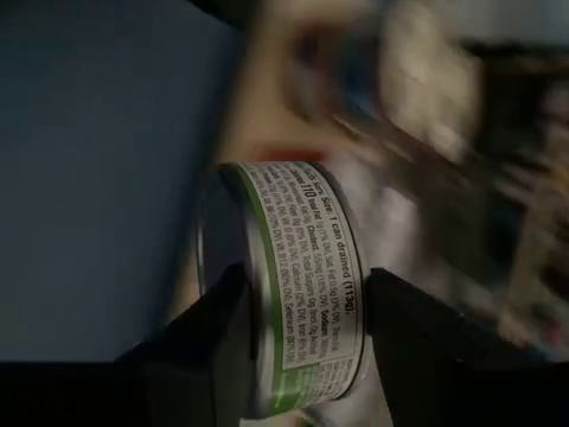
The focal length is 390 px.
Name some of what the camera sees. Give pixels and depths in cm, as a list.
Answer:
- green-edged label (289, 285): 9.2 cm

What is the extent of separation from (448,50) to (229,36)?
16.0 centimetres

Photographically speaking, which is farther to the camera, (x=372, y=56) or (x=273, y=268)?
(x=372, y=56)

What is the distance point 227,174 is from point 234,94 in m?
0.21

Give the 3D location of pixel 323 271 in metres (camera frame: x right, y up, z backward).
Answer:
(0.009, -0.014, -0.096)

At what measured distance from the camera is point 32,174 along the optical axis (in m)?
0.20

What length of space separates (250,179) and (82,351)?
20.8 centimetres

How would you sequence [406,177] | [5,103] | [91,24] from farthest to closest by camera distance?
[406,177]
[91,24]
[5,103]

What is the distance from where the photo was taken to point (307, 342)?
94 mm

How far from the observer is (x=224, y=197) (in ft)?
0.36

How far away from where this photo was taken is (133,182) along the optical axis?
247 millimetres

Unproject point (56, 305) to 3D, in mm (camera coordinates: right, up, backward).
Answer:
(-137, -55, -223)

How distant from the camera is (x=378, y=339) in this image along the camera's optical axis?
0.300ft

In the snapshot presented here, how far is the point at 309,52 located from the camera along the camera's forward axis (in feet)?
0.85

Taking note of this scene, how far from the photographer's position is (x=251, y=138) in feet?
0.88

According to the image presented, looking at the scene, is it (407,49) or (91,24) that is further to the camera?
(407,49)

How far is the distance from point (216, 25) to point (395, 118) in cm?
14.4

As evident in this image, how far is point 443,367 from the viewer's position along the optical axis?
0.211 feet
